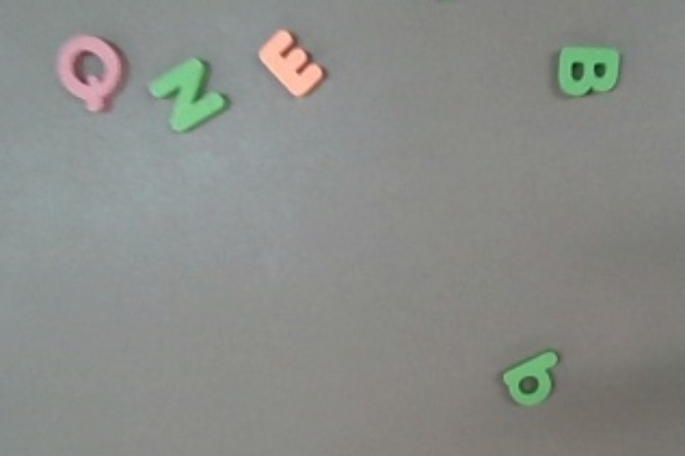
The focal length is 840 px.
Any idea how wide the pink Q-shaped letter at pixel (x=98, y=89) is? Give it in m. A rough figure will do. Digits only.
0.04
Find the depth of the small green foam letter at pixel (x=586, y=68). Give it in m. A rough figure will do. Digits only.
0.46
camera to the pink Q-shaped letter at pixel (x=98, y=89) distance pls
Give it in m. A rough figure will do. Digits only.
0.46
